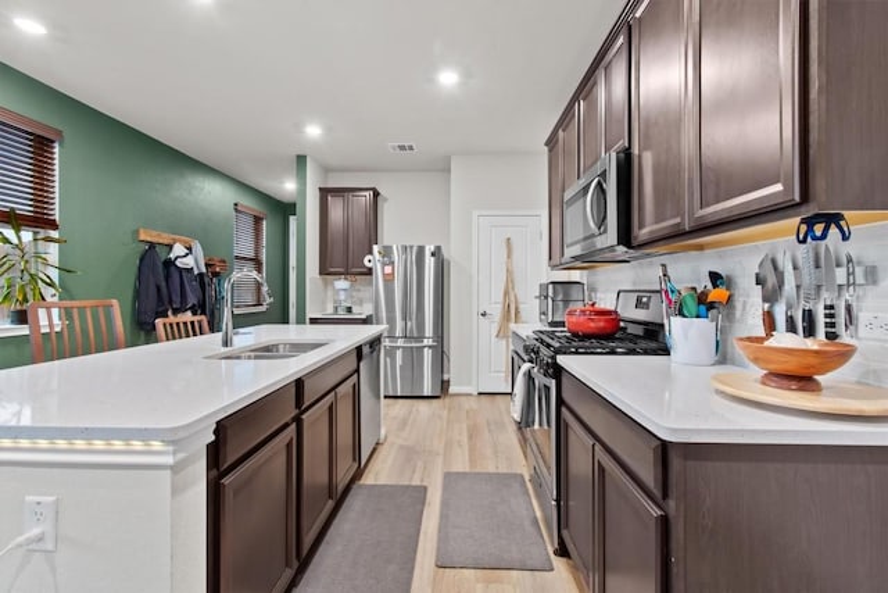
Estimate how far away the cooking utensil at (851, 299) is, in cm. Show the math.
Opposite edges: (850, 252), (850, 338)
True span ≈ 23.0 cm
Span in the image = 338 - 252 = 86 px
Focal length ≈ 430 px
Depth = focal length × true span / span in the image = 430 × 23.0 / 86 = 115.0 cm
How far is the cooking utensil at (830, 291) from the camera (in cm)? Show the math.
Opposite edges: (827, 243), (831, 340)
True span ≈ 27.0 cm
Span in the image = √((831 - 827)² + (340 - 243)²) = 97 px
Depth = focal length × true span / span in the image = 430 × 27.0 / 97 = 119.7 cm
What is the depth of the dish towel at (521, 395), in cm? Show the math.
Opposite edges: (527, 362), (514, 421)
True span ≈ 30.7 cm
Span in the image = √((527 - 514)² + (421 - 362)²) = 60 px
Depth = focal length × true span / span in the image = 430 × 30.7 / 60 = 220.0 cm
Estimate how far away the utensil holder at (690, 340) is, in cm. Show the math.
Opposite edges: (694, 317), (694, 365)
True span ≈ 17.3 cm
Span in the image = 365 - 317 = 48 px
Depth = focal length × true span / span in the image = 430 × 17.3 / 48 = 155.0 cm
